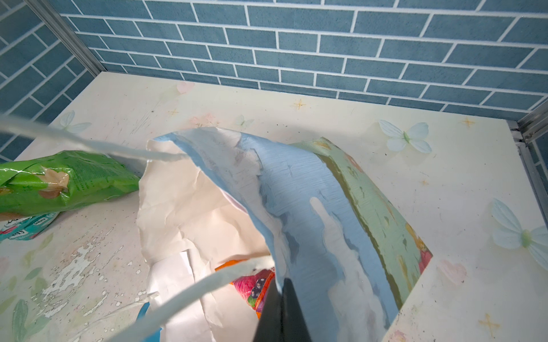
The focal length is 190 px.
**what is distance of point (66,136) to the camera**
Looks like 46.4 cm.

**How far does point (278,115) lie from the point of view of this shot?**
Somewhere near 46.2 cm.

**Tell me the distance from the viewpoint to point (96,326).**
Point (96,326) sits about 28.7 cm away.

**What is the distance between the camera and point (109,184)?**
About 33.6 cm from the camera.

